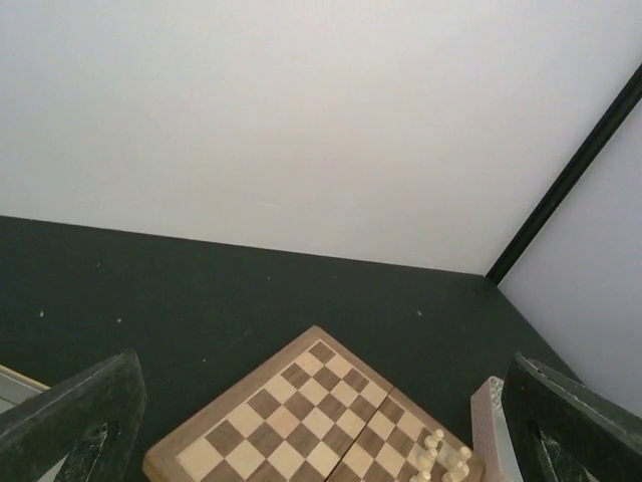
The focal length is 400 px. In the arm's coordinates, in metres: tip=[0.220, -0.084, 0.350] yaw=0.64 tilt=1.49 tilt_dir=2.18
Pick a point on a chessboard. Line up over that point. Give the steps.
Chessboard: at (313, 417)
Where the gripper would land: below the picture
Offset right in the picture ≈ 0.101 m
Offset up in the picture ≈ 0.228 m
Picture right, in the arm's axes = (cos(yaw), sin(yaw)) = (cos(0.64), sin(0.64)) = (0.802, 0.597)
Picture up, in the arm's axes = (-sin(yaw), cos(yaw)) = (-0.597, 0.802)
Move = offset right × picture right + offset up × picture up = 0.101 × (0.802, 0.597) + 0.228 × (-0.597, 0.802) = (-0.055, 0.243) m
New position = tip + move = (0.220, -0.084) + (-0.055, 0.243) = (0.165, 0.159) m
Distance to move = √((-0.055)² + 0.243²) = 0.249 m
Lined up before the move (within 0.02 m)? 0.249 ≥ 0.02, so no
